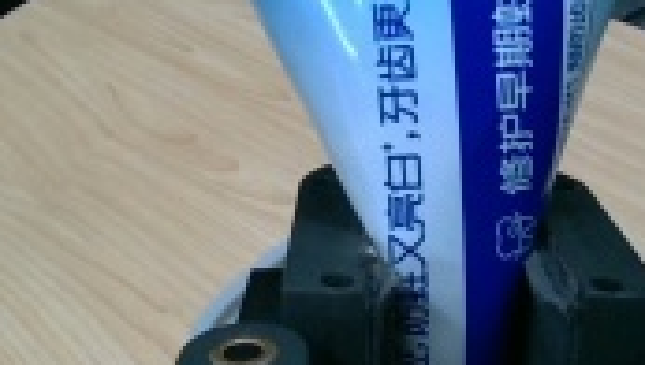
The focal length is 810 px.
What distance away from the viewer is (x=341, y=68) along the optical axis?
8.0 cm

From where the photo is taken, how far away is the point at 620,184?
426mm

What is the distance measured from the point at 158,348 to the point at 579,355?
1.189 ft

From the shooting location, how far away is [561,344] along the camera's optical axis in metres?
0.076

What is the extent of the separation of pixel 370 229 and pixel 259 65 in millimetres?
482

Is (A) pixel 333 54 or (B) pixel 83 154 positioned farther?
(B) pixel 83 154

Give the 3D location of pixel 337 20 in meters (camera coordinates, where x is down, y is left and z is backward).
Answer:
(-0.015, -0.002, -0.078)

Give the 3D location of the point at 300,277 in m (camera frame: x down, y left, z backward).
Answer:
(0.009, 0.002, -0.079)

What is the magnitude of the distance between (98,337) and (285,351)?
378mm

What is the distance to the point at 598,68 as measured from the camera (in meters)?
0.490

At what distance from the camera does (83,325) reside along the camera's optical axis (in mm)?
434

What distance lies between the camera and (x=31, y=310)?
44.8cm

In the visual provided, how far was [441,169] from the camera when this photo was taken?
81 mm

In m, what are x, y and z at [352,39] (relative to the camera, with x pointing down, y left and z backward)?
(-0.014, -0.003, -0.078)

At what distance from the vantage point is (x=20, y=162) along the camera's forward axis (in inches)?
21.12

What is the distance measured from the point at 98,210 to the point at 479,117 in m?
0.439

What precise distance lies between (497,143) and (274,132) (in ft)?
1.422

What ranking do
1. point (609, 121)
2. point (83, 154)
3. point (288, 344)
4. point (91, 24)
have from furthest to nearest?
point (91, 24) → point (83, 154) → point (609, 121) → point (288, 344)

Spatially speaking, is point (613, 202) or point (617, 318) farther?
point (613, 202)

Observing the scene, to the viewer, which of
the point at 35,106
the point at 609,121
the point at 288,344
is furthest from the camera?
the point at 35,106

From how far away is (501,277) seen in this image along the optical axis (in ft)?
0.276

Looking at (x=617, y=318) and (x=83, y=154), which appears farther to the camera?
(x=83, y=154)

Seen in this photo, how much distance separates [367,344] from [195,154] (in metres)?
0.440
